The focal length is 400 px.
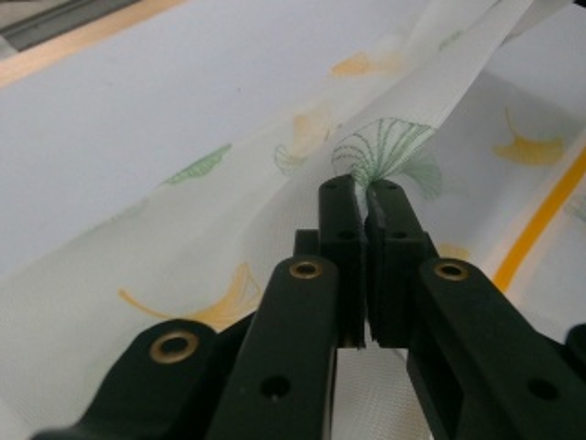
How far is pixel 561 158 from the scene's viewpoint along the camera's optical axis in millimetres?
279

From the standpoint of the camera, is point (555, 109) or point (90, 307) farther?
point (555, 109)

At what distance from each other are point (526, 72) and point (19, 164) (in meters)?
0.41

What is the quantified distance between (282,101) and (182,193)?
11.1cm

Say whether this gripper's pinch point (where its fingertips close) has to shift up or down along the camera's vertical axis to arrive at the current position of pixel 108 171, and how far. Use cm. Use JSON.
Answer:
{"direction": "up", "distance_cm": 2.8}

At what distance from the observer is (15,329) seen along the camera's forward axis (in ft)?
0.72

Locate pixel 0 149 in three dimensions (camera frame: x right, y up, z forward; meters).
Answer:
(-0.198, 0.048, 0.289)

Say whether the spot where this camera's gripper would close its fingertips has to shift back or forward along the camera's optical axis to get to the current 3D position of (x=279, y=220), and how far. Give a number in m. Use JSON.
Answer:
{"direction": "forward", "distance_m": 0.146}

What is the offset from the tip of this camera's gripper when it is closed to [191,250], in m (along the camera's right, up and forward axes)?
(-0.075, -0.023, 0.138)

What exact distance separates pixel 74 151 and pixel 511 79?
1.158 ft

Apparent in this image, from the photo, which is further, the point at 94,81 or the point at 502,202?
the point at 94,81

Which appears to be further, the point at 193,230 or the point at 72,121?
the point at 72,121

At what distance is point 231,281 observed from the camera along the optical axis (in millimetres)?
233

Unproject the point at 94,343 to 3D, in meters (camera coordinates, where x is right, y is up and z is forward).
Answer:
(-0.102, -0.064, 0.215)

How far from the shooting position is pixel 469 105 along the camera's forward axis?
0.31m

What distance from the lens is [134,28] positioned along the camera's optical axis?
369 millimetres

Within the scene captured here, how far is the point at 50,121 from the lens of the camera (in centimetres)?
30.4

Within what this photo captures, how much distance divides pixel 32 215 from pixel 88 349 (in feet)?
0.33

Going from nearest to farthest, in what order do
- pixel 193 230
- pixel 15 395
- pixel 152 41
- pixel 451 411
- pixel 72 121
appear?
pixel 451 411 → pixel 15 395 → pixel 193 230 → pixel 72 121 → pixel 152 41

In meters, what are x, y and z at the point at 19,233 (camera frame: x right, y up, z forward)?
(-0.163, -0.008, 0.252)

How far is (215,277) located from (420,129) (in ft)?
0.48

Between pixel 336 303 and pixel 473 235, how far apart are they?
0.681ft

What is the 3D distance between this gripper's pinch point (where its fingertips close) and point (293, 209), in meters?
0.15

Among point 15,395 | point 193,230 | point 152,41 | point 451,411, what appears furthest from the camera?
point 152,41

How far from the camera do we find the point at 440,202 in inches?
10.24

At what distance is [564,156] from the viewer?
280mm

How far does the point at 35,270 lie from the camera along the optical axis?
0.24m
